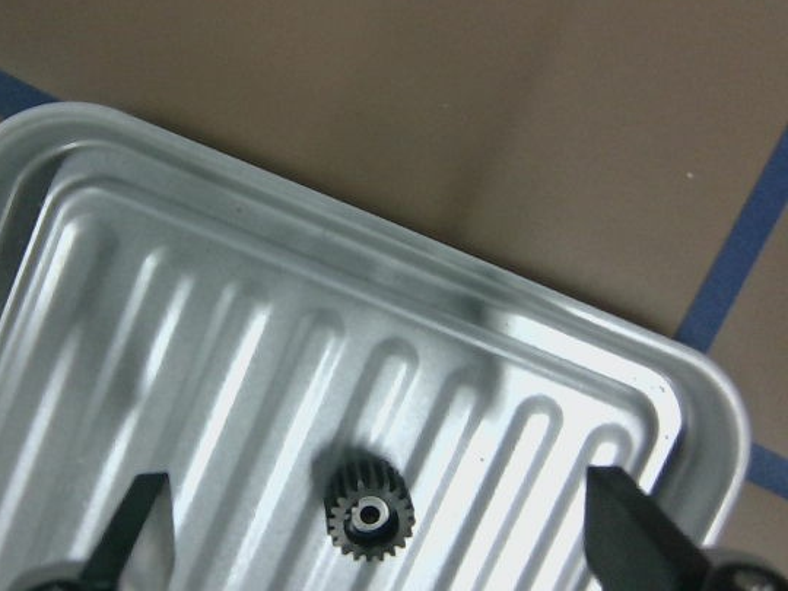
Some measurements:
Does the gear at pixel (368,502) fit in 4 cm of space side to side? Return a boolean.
true
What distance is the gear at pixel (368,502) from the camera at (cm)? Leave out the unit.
16.5
